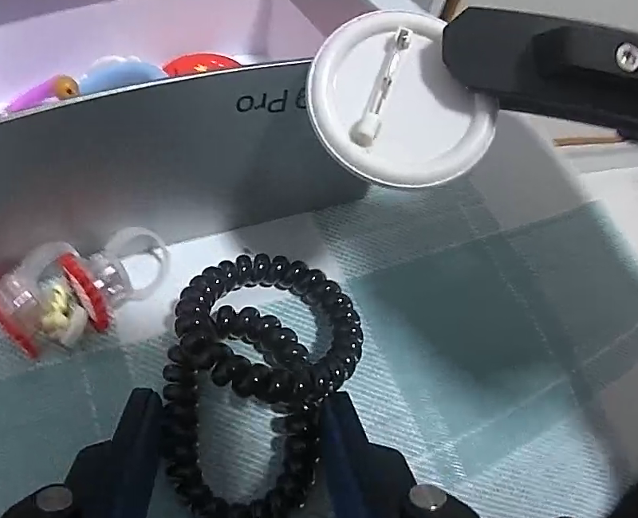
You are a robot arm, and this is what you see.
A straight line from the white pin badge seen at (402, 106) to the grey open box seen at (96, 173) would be 0.073 m long.
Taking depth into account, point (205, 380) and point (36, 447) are 0.050 m apart.
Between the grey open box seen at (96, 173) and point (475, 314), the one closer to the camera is the grey open box seen at (96, 173).
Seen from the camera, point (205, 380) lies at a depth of 0.127 m.
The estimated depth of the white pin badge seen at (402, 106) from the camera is 0.100 m.
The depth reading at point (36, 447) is 0.105 m.
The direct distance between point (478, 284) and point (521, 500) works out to 0.075 m.
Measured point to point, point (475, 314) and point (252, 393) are 0.082 m apart.
